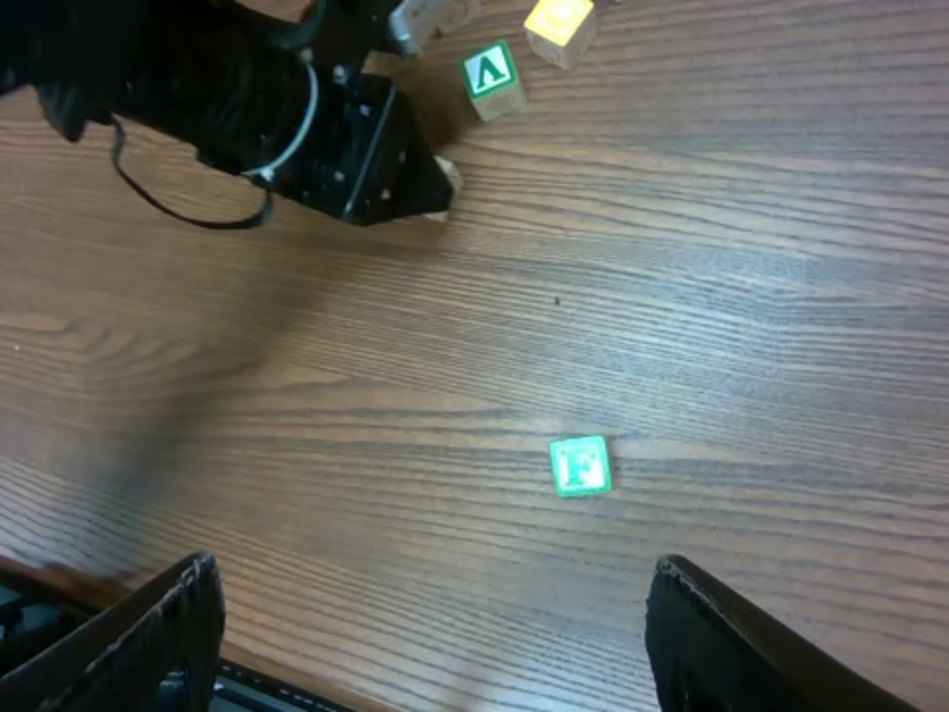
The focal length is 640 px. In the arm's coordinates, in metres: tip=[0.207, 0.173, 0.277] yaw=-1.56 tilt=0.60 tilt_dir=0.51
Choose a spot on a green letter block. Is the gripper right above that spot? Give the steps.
Green letter block: pixel (582, 465)
Where the gripper would land: (584, 461)
Gap right in the image ≈ -0.001 m
Gap up in the image ≈ -0.003 m
Image right, in the arm's axes = (cos(yaw), sin(yaw)) = (cos(-1.56), sin(-1.56)) = (0.011, -1.000)
Image up, in the arm's axes = (-sin(yaw), cos(yaw)) = (1.000, 0.011)
Move = gap right · image right + gap up · image up = -0.001 · (0.011, -1.000) + (-0.003) · (1.000, 0.011) = (-0.003, 0.001) m
New position = tip + move = (0.207, 0.173) + (-0.003, 0.001) = (0.204, 0.174) m
Distance to move = √((-0.003)² + 0.001²) = 0.003 m
Lined up (within 0.02 m)? 0.003 < 0.02, so yes
